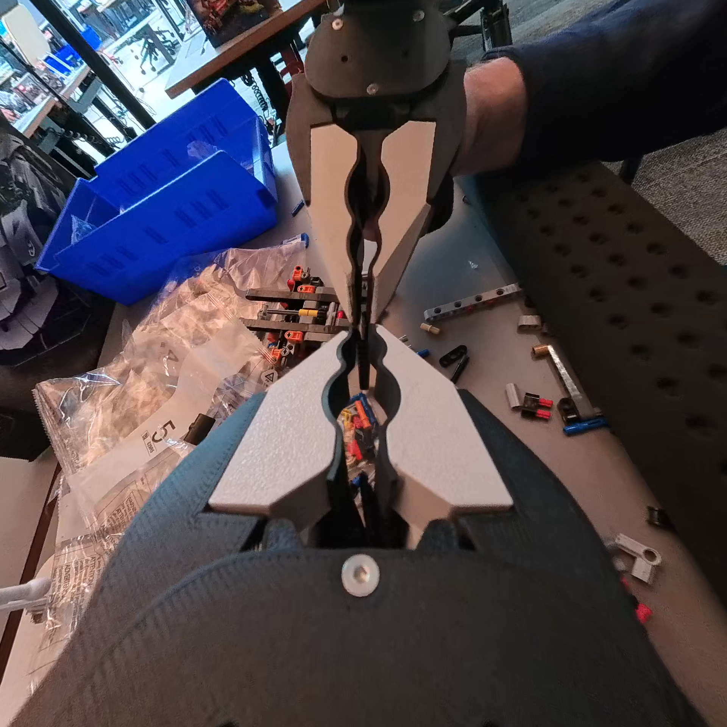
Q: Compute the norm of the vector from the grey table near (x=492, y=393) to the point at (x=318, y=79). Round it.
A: I get 21 centimeters.
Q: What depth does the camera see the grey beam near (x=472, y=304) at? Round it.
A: The grey beam near (x=472, y=304) sits about 24 centimeters away.
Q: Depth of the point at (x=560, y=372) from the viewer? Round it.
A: The camera is 20 centimeters from the point at (x=560, y=372).
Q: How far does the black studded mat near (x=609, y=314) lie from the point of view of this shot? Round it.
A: The depth is 19 centimeters.
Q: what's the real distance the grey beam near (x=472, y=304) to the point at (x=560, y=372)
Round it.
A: The distance is about 8 centimeters.
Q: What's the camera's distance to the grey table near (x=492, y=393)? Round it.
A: 21 centimeters.
